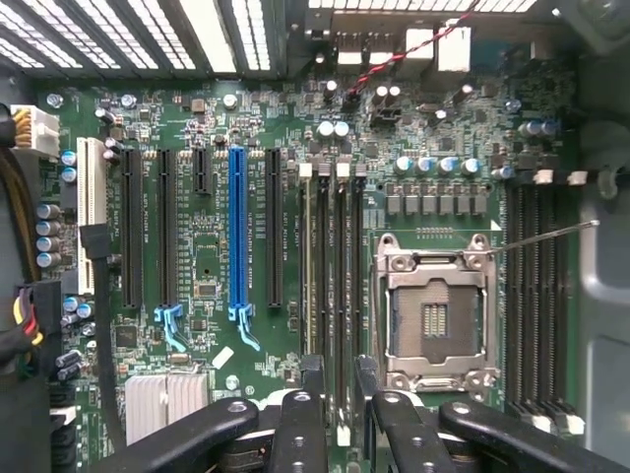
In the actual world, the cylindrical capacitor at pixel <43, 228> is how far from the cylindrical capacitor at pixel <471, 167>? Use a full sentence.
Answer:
The distance separating the cylindrical capacitor at pixel <43, 228> and the cylindrical capacitor at pixel <471, 167> is roughly 24.6 cm.
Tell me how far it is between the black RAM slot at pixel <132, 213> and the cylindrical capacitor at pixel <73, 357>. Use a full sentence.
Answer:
Going straight from the black RAM slot at pixel <132, 213> to the cylindrical capacitor at pixel <73, 357> covers 8.9 cm.
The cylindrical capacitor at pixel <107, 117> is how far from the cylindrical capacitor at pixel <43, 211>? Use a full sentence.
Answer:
The distance separating the cylindrical capacitor at pixel <43, 211> and the cylindrical capacitor at pixel <107, 117> is roughly 6.4 cm.
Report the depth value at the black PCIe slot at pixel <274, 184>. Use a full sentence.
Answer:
The camera sees the black PCIe slot at pixel <274, 184> at a depth of 22.0 cm.
